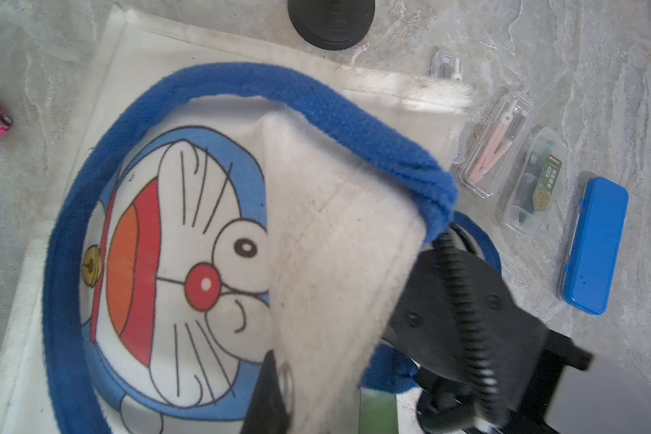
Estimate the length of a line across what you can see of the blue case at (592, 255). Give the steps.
Real size ≈ 15.6 cm
Edge pixels: (581, 309), (608, 180)
Size in pixels = √((608 − 581)² + (309 − 180)²) = 132 px
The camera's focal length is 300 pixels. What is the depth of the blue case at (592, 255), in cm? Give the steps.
Depth = focal length × real size / size in pixels = 300 × 15.6 / 132 = 35.5 cm
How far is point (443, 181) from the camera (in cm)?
10.0
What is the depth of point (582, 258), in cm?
35.5
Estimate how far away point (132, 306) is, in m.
0.13
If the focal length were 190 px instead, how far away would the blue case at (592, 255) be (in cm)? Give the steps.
Depth = focal length × real size / size in pixels = 190 × 15.6 / 132 = 22.5 cm
